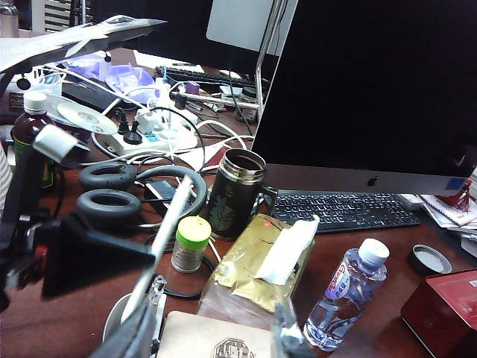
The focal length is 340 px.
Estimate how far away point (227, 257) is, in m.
0.463
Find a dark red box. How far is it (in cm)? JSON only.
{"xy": [440, 312], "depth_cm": 51.4}
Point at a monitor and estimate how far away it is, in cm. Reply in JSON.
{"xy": [370, 111], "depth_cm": 66.0}
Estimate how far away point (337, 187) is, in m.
0.757
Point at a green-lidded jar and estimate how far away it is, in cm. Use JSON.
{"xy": [192, 234], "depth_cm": 50.2}
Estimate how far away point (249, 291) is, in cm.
42.6
